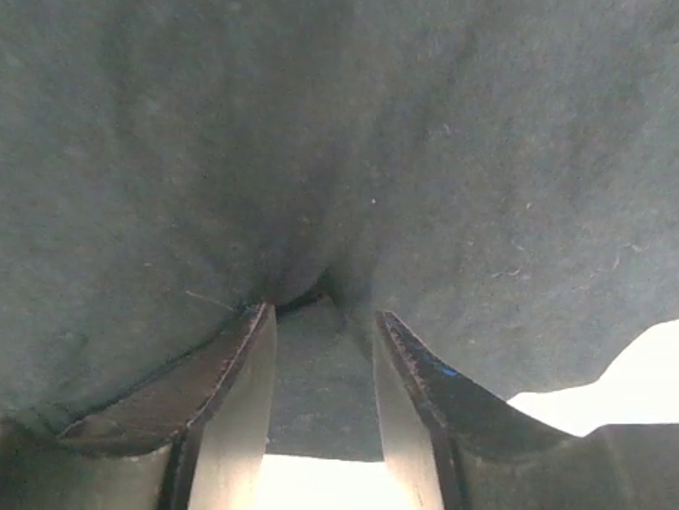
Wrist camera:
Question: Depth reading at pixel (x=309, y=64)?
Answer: 11.7 cm

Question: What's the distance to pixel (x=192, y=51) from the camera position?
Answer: 11.3 cm

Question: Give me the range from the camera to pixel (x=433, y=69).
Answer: 12.1 cm

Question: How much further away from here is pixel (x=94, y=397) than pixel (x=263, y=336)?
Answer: 5.6 cm

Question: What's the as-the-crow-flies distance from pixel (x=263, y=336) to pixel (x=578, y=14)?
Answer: 9.1 cm

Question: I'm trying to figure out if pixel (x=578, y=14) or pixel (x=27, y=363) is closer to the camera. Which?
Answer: Pixel (x=578, y=14)

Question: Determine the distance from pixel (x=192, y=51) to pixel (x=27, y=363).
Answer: 10.3 cm

